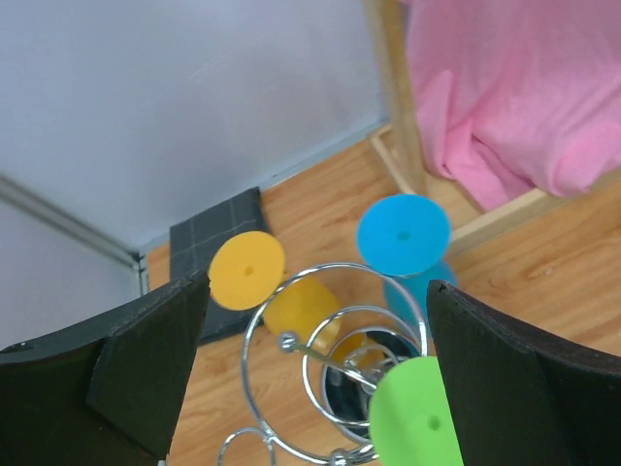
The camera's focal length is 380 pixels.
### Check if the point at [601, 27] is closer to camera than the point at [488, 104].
Yes.

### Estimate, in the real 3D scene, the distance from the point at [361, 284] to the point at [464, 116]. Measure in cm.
Approximately 29.5 cm.

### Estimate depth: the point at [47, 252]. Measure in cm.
Somewhere near 58.9 cm.

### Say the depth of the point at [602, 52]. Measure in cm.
Close to 40.5 cm.

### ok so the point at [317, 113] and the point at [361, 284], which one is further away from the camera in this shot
Looks like the point at [317, 113].

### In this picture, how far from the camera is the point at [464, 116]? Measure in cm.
Depth: 56.4 cm.

